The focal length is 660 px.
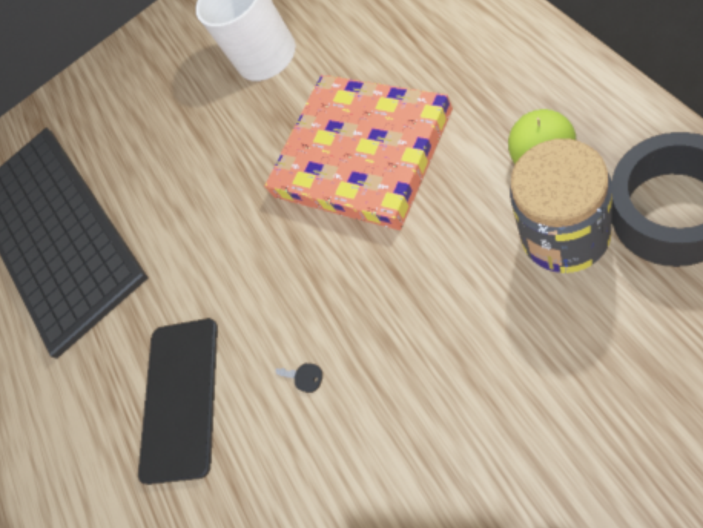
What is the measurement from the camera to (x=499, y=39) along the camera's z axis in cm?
69.8

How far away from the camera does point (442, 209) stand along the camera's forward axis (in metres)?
0.639

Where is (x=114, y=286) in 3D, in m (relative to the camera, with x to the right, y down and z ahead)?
(-0.254, 0.023, 0.717)

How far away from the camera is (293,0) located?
0.829m

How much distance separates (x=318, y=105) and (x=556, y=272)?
12.24 inches

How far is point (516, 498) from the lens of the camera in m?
0.517

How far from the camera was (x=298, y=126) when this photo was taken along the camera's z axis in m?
0.708

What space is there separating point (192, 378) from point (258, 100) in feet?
1.096

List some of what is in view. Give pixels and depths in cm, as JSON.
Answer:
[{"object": "jar", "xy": [562, 204], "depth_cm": 48.8}, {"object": "box", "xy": [361, 149], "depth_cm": 66.7}]

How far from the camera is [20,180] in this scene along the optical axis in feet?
2.747

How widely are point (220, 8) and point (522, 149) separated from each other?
41.0 centimetres

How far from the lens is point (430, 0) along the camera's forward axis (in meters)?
0.752

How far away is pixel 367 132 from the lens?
673mm

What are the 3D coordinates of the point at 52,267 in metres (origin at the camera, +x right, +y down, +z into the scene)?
(-0.337, 0.004, 0.758)

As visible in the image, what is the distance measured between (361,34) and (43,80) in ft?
1.530
